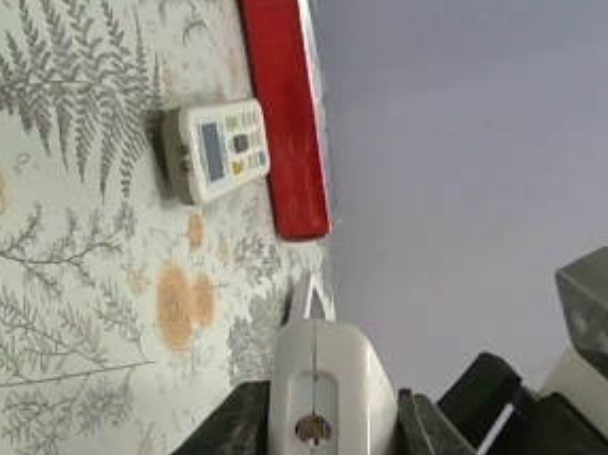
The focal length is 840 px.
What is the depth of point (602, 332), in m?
0.29
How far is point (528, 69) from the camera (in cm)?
81.4
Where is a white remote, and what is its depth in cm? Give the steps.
Pixel: (215, 141)
Opposite edges: (209, 105), (222, 193)
Apparent span = sqrt((222 - 209)^2 + (193 - 105)^2) = 89 px
Actual span: about 4.6 cm
Depth = focal length * actual span / apparent span = 840 * 4.6 / 89 = 43.4 cm
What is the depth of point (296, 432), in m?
0.12
